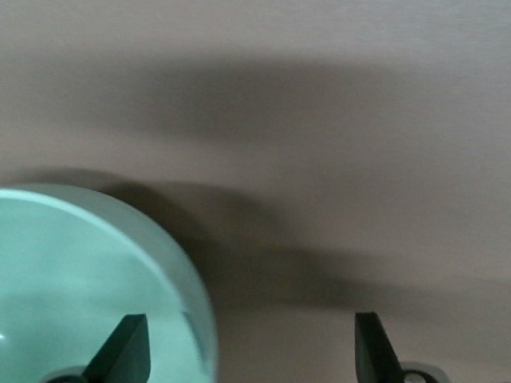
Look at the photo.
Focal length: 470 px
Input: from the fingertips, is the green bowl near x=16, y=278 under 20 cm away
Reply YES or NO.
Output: YES
